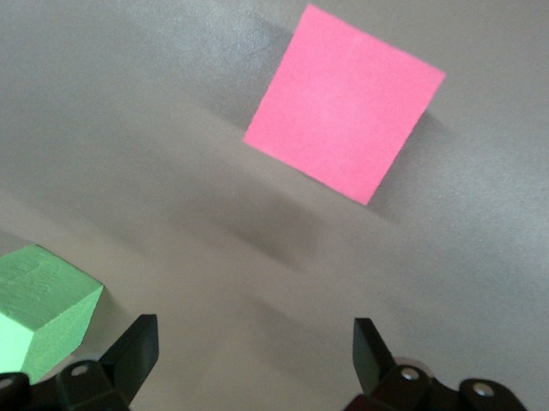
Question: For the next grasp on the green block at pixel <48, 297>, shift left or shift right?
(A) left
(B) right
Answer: A

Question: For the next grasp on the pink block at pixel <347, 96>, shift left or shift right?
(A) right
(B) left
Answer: A

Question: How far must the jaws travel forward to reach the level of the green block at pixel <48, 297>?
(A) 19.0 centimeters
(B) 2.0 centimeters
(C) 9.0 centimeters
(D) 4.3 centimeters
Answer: D

